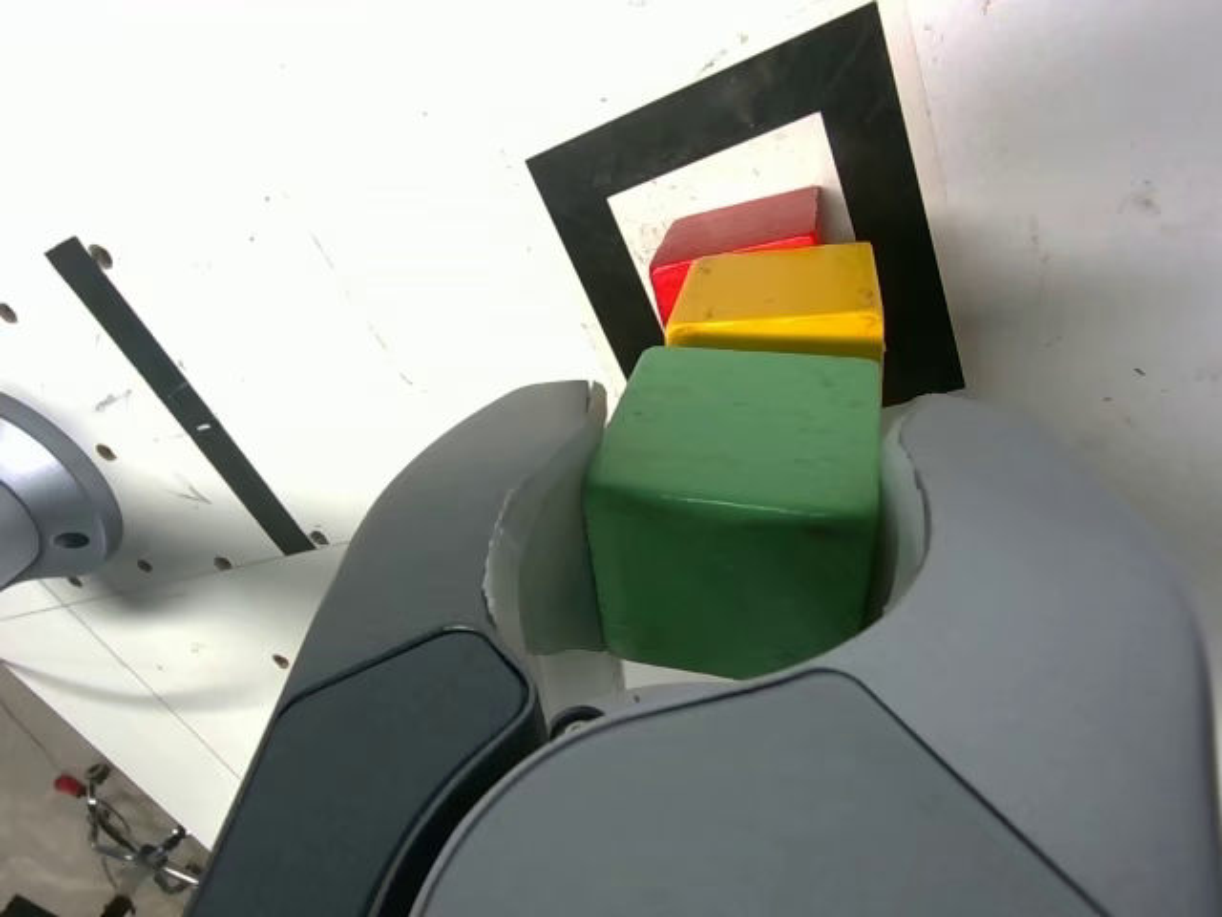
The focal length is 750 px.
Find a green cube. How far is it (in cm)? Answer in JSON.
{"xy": [732, 482], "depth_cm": 9.8}
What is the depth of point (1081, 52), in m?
0.168
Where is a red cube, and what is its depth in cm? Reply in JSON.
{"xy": [783, 220], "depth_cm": 18.0}
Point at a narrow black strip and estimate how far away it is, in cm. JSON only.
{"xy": [69, 258], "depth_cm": 27.2}
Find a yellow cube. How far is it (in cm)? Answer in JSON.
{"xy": [804, 300], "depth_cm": 14.0}
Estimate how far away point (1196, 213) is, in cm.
18.0
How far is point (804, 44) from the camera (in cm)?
18.0
